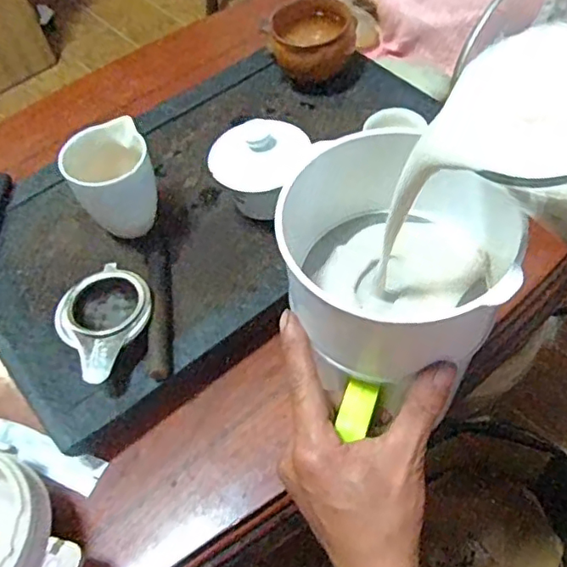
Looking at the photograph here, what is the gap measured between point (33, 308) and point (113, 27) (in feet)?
4.501

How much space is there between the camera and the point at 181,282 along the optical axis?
538 mm

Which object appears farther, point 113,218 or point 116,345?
point 113,218

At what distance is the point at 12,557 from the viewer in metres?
0.371

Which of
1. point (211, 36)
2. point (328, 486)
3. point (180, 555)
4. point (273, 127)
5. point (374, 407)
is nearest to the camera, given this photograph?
point (328, 486)

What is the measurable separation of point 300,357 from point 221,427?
0.173 m

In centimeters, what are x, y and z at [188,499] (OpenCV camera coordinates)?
(-7.4, 17.0, 45.2)

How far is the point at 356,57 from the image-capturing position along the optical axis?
26.72 inches

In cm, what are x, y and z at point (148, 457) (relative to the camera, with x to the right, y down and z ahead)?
(-11.0, 14.3, 47.4)

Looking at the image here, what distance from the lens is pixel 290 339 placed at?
35.1 cm

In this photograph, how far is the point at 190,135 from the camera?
642mm

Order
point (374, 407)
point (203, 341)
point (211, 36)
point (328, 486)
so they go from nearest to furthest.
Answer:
point (328, 486) → point (374, 407) → point (203, 341) → point (211, 36)

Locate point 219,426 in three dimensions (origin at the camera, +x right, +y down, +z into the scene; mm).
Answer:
(-53, 121, 487)

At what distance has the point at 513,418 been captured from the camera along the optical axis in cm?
92.8

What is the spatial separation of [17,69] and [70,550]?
1.368m

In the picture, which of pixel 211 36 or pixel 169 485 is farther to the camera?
pixel 211 36

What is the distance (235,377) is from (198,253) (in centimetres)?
12.7

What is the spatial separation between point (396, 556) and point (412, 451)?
5.7 cm

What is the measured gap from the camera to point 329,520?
1.052ft

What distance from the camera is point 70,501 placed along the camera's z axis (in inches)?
18.00

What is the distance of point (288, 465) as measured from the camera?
333 millimetres

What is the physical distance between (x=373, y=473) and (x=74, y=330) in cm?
27.4

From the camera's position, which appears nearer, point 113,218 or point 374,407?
point 374,407
